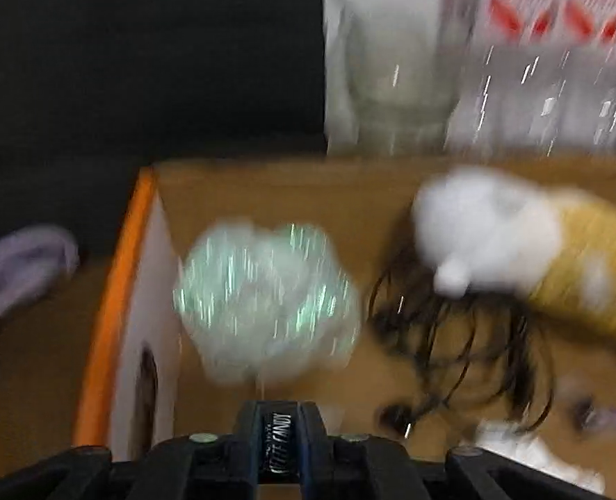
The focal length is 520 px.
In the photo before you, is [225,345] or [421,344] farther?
[421,344]

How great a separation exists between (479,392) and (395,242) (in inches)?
3.38

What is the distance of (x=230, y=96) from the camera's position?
0.249 metres

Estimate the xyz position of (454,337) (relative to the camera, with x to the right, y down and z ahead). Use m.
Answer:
(0.070, 0.041, 0.238)

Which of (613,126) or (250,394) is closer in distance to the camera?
(250,394)

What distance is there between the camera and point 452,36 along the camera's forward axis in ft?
1.082

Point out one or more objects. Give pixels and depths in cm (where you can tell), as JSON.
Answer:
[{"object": "glass jar", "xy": [394, 80]}, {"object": "open cardboard box", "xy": [137, 267], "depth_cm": 18.9}, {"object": "shiny clear wrapped candy bag", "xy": [269, 295]}]

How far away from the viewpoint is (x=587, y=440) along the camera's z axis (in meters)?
0.193

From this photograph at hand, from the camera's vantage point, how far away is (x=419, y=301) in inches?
9.70

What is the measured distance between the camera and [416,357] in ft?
0.756

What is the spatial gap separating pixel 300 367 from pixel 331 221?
0.076m

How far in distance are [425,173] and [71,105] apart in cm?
18.0

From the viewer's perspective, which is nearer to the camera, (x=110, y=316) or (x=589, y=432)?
(x=110, y=316)

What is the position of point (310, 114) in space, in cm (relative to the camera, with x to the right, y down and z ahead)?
(0.2, -7.0, 26.1)

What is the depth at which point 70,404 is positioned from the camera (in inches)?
8.43

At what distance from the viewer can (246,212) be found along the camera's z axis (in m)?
0.239

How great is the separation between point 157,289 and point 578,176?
8.55 inches

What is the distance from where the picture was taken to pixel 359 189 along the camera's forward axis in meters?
0.240
